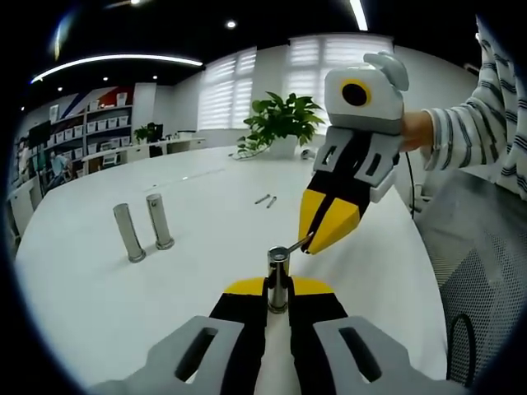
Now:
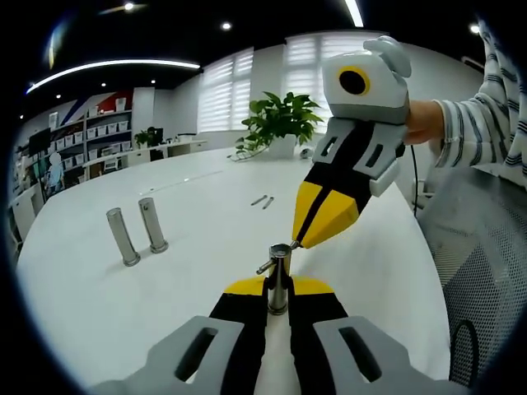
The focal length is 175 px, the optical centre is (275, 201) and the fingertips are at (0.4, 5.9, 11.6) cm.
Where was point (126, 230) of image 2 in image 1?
[133, 226]
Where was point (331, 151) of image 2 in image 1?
[331, 160]
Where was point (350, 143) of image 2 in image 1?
[349, 152]
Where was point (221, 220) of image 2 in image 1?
[225, 218]
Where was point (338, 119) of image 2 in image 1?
[338, 129]
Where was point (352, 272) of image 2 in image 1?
[351, 273]
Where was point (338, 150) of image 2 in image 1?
[339, 158]
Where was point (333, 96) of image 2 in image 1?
[335, 107]
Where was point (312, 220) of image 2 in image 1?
[317, 228]
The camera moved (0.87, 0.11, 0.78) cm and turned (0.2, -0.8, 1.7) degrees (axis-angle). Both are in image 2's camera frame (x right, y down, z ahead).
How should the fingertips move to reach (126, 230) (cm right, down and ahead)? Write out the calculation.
Match in image 1: (133, 226)
Lens distortion: too large to triangulate
Depth by eye ≈ 14.0 cm
Right of the camera ≈ -16.6 cm
Down from the camera ≈ 3.3 cm
From the fingertips = (right, down, depth) - fingertips = (-16.6, 3.3, 14.0) - (0.4, 5.9, 11.6) = (-17.0, -2.6, 2.4) cm
Between the fingers? no
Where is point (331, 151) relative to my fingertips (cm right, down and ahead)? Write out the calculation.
Match in image 1: (331, 160)
Lens distortion: small
Without the rotation = (331, 160) rotated by (-0.2, 0.8, -1.7) degrees = (332, 159)
Shift in y = 159 - 151 = 8 px, too small to triangulate
Depth by eye ≈ 14.2 cm
Right of the camera ≈ 4.8 cm
Down from the camera ≈ -4.3 cm
From the fingertips = (right, down, depth) - fingertips = (4.8, -4.3, 14.2) - (0.4, 5.9, 11.6) = (4.4, -10.2, 2.6) cm
Between the fingers? no
